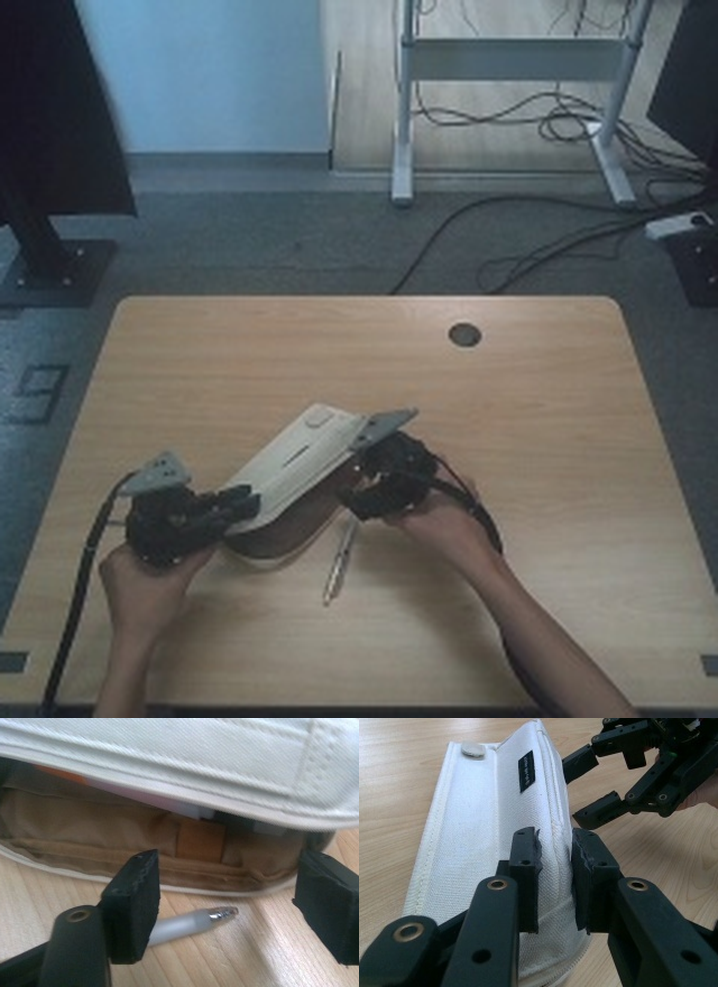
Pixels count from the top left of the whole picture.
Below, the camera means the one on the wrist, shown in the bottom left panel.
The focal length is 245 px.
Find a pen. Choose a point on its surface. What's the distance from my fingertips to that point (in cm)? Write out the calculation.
Where the fingertips would meet: at (226, 866), depth ~ 11.2 cm
Pen: at (194, 922), depth ~ 12.4 cm
Forward = object depth - fingertip depth = 12.4 - 11.2 = 1.2 cm
Right of the fingertips ~ -1.5 cm
Down from the fingertips ~ 2.9 cm
Straight-line distance = sqrt(forward**2 + right**2 + down**2) = sqrt(1.2**2 + (-1.5)**2 + 2.9**2) = 3.5 cm
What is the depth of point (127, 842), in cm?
14.6
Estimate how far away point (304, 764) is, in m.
0.082
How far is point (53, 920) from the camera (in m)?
0.130
